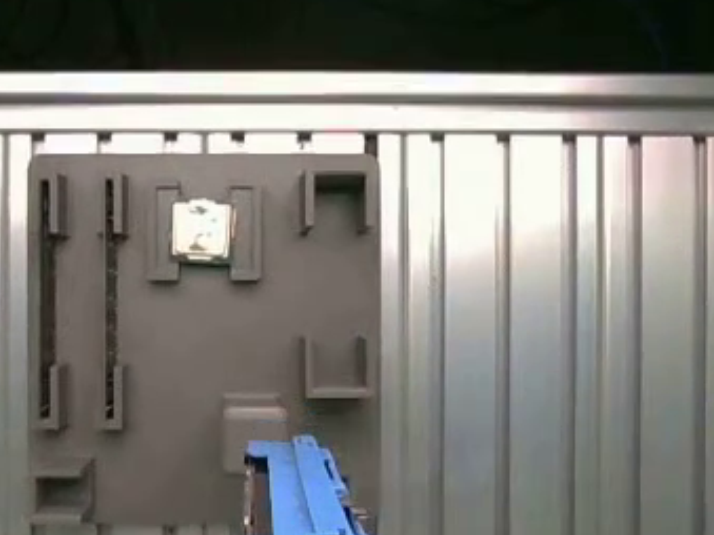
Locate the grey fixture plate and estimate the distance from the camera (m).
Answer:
(207, 340), 0.482 m

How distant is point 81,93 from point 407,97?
0.645 feet

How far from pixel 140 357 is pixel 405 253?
170 millimetres

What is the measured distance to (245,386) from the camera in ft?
1.59

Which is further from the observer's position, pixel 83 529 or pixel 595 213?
pixel 595 213

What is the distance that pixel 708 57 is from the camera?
1.45 meters

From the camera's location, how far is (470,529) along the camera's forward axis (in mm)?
505

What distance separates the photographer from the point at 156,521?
47.3cm

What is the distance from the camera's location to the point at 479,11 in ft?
4.60

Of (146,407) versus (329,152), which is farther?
(329,152)

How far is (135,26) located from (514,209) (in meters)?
0.99

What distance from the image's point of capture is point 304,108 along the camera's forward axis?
507 millimetres

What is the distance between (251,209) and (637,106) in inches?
9.64

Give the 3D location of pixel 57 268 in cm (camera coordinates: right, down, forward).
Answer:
(-17.5, 0.0, 47.2)

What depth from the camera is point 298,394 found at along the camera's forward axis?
0.49 meters

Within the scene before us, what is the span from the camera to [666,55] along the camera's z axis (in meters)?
1.44

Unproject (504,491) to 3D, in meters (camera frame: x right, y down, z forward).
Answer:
(0.088, 0.136, 0.509)
